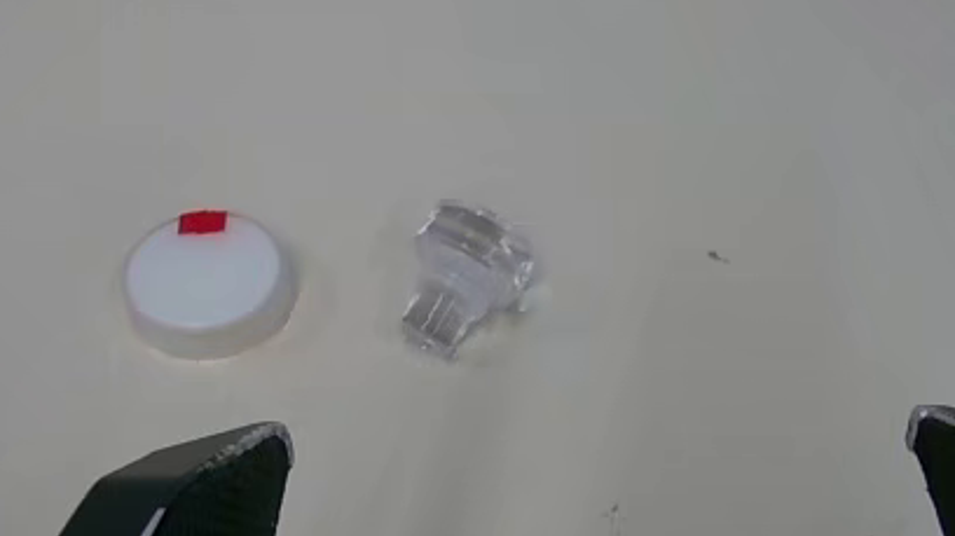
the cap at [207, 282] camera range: 22cm
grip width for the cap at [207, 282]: 4cm
